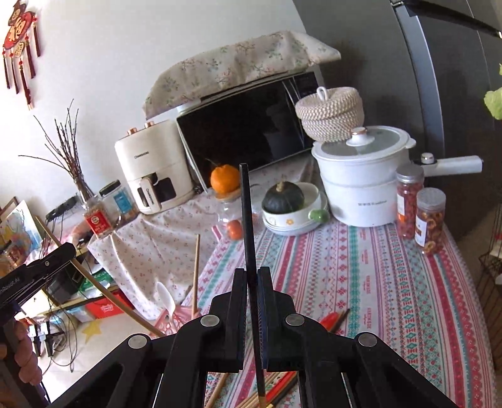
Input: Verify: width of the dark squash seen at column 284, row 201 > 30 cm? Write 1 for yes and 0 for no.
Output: 0
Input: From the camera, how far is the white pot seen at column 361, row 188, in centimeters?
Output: 43.4 cm
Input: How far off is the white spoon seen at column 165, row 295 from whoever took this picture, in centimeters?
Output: 34.4 cm
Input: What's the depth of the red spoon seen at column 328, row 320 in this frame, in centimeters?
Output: 33.5 cm
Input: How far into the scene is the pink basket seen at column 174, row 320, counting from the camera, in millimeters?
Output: 361 mm
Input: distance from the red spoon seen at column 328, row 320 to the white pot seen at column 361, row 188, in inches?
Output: 10.5 in
